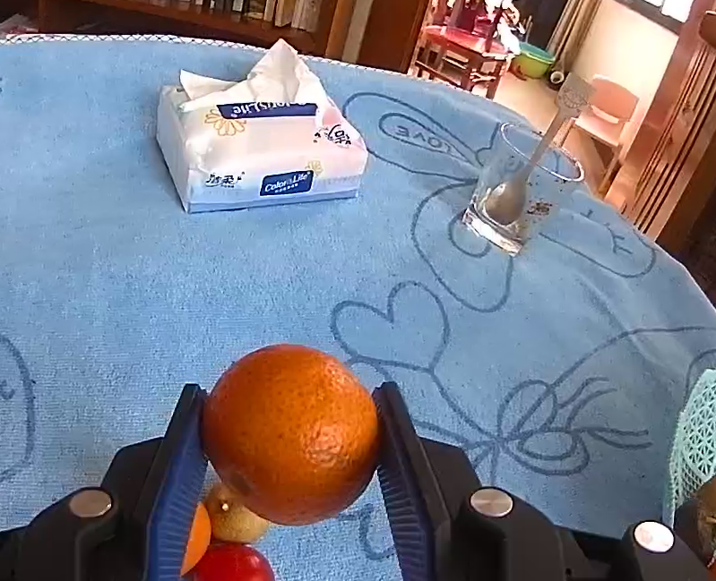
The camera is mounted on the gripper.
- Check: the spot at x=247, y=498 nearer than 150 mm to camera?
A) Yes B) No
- A
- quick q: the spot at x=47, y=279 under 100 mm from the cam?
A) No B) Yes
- A
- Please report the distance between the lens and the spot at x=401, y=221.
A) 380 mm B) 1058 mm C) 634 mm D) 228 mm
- A
